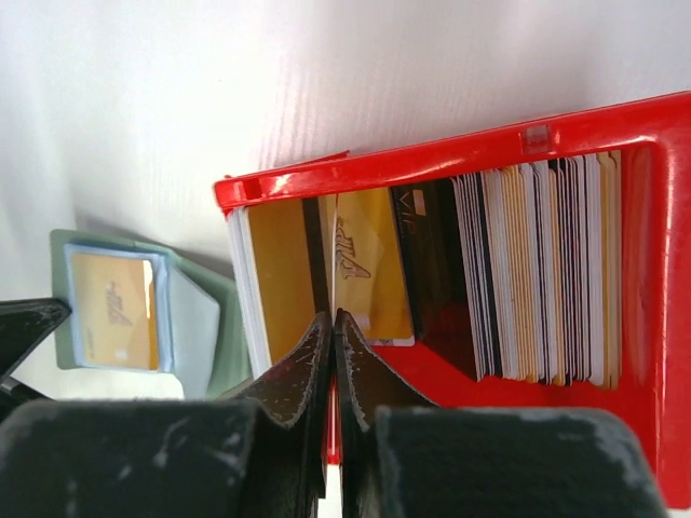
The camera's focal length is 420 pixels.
distance between pixel (x=140, y=94) and the card holder at pixel (x=216, y=324): 0.145 m
nearer to lens (the red bin at pixel (x=454, y=146) / pixel (x=90, y=54)): the red bin at pixel (x=454, y=146)
depth to the gold card at pixel (x=373, y=260): 0.206 m
